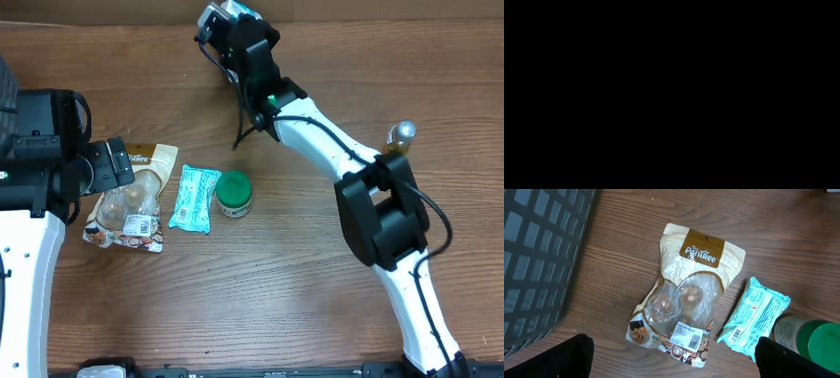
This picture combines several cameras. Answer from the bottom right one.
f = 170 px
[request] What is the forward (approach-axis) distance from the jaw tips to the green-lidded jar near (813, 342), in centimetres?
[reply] 9.7 cm
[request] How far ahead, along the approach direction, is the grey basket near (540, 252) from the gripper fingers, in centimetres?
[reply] 12.1 cm
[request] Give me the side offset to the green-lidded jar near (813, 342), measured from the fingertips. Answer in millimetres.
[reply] 188 mm to the right
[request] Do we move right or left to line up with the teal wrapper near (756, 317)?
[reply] right
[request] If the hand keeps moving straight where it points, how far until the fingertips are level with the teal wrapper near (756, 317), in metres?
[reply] 0.162 m
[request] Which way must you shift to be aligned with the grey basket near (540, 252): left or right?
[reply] left
